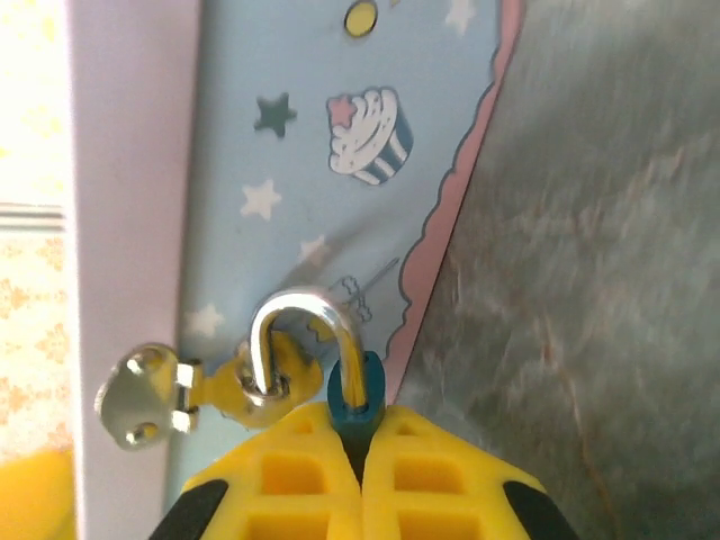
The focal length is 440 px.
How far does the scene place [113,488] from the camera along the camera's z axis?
0.090 meters

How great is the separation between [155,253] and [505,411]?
0.073m

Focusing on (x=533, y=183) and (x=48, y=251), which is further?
(x=48, y=251)

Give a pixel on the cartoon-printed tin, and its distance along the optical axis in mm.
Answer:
[305, 169], 77 mm

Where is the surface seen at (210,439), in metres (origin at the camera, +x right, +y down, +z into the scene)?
(-0.034, 0.038, 0.097)

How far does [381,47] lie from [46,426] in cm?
71.3

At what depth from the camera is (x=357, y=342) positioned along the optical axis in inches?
3.18

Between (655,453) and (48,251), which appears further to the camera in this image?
(48,251)

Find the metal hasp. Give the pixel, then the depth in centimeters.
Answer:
[141,396], 8.1 centimeters

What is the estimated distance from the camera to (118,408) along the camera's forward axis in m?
0.080

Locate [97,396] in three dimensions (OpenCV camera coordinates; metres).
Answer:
(-0.048, 0.023, 0.078)

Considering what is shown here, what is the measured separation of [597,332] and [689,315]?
0.55 inches

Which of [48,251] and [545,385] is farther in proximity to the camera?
[48,251]

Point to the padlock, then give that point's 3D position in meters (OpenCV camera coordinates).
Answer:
(358, 396), at (-0.001, 0.024, 0.082)

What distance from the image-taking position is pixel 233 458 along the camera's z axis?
0.070 metres

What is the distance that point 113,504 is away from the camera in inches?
3.61

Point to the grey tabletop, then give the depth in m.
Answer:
(585, 282), 0.076 m

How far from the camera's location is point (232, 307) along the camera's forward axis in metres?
0.084

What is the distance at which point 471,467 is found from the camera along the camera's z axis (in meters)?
0.067

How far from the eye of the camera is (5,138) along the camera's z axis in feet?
1.694

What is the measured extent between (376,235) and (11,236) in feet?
2.497
